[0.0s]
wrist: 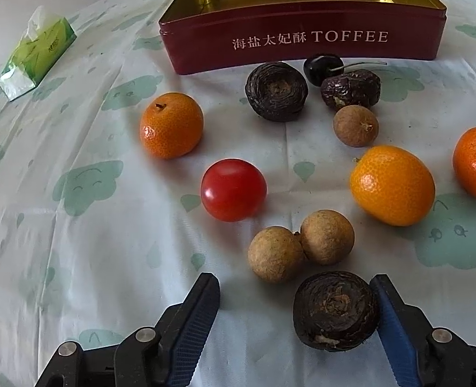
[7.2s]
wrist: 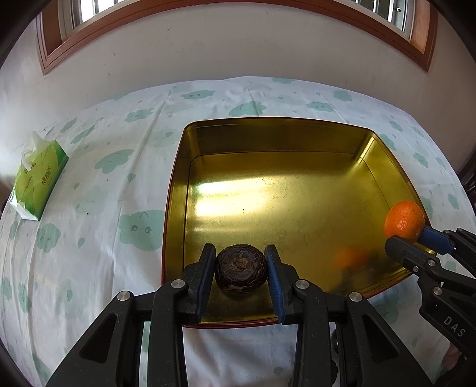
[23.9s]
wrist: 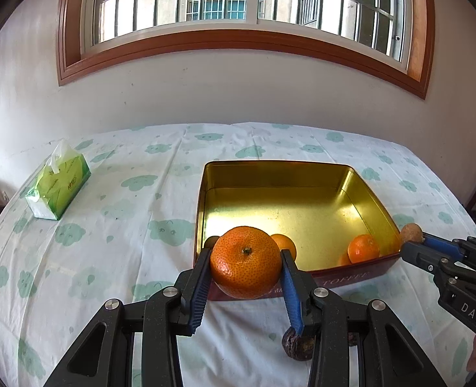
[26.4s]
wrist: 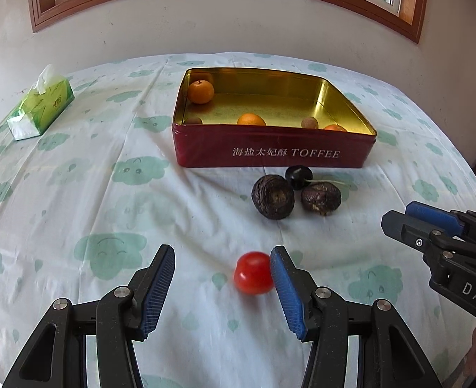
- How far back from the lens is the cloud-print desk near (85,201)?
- approx. 183 millimeters
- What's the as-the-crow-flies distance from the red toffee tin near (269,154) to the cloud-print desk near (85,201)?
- approx. 197 millimeters
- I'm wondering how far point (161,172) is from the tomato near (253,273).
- approx. 141 millimeters
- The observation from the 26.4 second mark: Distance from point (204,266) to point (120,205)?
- approx. 100 millimeters
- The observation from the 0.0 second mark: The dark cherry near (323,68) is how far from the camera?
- approx. 170 millimeters
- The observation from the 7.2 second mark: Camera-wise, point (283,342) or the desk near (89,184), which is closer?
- point (283,342)
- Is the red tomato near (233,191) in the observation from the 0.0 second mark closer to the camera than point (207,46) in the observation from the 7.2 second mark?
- yep
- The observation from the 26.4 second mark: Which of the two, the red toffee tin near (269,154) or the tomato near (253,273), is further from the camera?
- the red toffee tin
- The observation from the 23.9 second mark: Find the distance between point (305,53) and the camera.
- approx. 487 millimeters
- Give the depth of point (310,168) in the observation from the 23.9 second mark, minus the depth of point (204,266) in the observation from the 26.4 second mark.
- 137 millimeters
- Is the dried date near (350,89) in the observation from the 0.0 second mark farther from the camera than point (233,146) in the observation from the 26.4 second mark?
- nope
